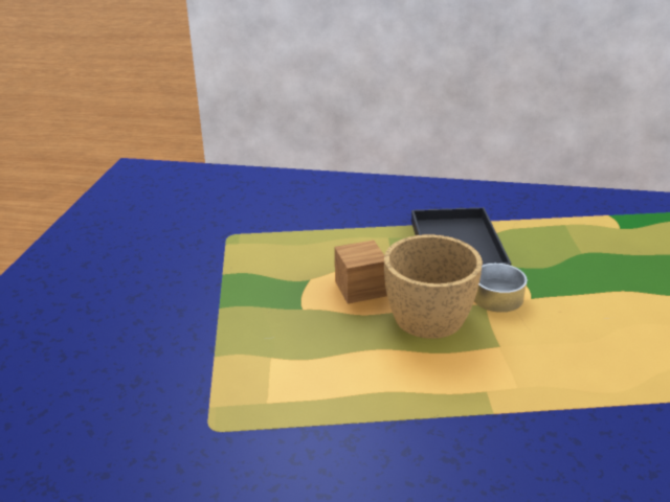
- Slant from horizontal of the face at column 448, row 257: 85 deg
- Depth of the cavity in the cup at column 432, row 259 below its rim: 4.7 cm
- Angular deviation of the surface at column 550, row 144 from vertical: 0 deg
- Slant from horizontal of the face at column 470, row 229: 0 deg
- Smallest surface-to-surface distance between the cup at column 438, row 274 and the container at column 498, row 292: 1.0 cm
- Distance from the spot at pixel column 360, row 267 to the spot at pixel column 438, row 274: 6.4 cm
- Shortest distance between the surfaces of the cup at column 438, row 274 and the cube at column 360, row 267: 0.7 cm
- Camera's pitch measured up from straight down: 58 deg
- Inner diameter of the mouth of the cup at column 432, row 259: 6.5 cm
